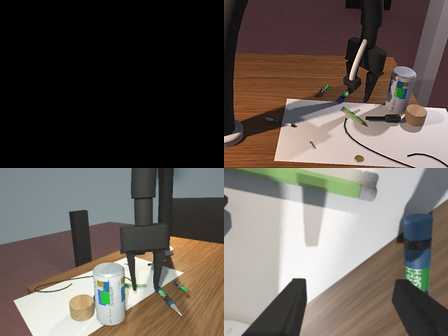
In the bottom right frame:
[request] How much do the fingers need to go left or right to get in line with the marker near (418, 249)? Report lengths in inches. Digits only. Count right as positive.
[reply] 1.5
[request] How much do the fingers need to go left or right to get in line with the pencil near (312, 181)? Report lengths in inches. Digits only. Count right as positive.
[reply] -0.8
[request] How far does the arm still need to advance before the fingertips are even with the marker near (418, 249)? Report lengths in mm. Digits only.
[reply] 12
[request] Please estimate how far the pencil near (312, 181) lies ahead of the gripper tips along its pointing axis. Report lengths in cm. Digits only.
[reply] 1.6
